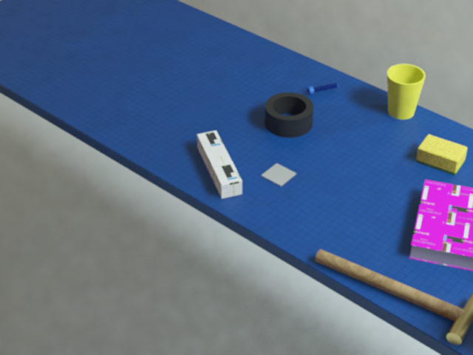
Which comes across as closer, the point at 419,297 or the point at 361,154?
the point at 419,297

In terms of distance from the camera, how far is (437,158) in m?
1.862

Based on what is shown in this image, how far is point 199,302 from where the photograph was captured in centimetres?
281.0

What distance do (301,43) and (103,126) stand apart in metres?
0.870

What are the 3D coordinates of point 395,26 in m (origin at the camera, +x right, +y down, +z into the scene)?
(0.427, -0.403, 2.393)

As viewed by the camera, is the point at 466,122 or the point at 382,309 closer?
the point at 382,309

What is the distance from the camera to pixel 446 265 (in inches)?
65.38

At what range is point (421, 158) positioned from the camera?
1.884 meters

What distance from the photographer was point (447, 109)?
241.2cm

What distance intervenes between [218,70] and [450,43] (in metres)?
0.613

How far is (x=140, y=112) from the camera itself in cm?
204.8

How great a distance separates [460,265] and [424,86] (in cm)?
88.1

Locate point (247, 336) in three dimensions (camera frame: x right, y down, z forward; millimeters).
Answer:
(35, 480, 2704)

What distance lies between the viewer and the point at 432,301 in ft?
5.116

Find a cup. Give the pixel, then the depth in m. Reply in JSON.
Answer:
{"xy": [403, 89], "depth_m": 1.957}

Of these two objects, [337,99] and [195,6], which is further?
[195,6]

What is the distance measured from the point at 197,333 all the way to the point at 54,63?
96.7 centimetres

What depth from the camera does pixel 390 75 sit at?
200.3cm
